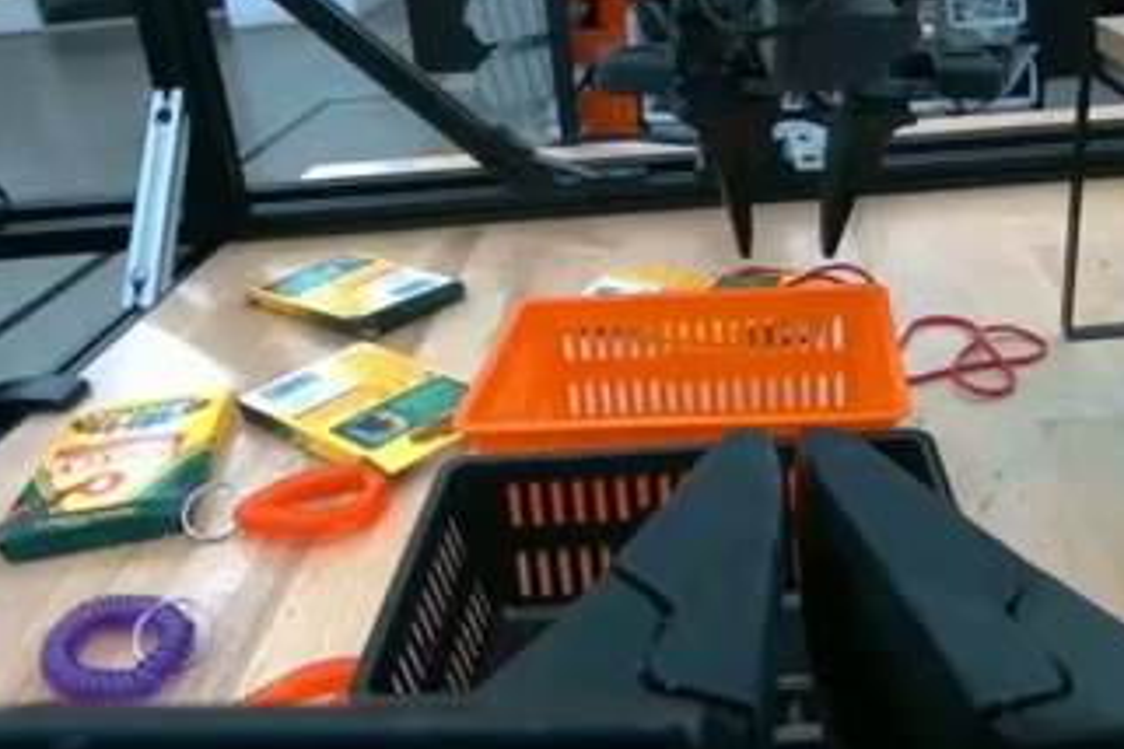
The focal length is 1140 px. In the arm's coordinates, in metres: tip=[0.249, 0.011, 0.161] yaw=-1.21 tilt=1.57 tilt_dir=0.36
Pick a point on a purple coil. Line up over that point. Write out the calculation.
Purple coil: pixel (180, 645)
Spot straight below the gripper: below the picture
Error right in the picture ≈ -0.184 m
Error up in the picture ≈ 0.208 m
Picture right, in the arm's axes = (cos(yaw), sin(yaw)) = (cos(-1.21), sin(-1.21)) = (0.353, -0.936)
Picture up, in the arm's axes = (-sin(yaw), cos(yaw)) = (0.936, 0.353)
Move = error right × picture right + error up × picture up = -0.184 × (0.353, -0.936) + 0.208 × (0.936, 0.353) = (0.130, 0.246) m
New position = tip + move = (0.249, 0.011) + (0.130, 0.246) = (0.379, 0.257) m
Length of the move = √(0.130² + 0.246²) = 0.278 m
Lined up before moving (within 0.02 m)? 0.278 ≥ 0.02, so no
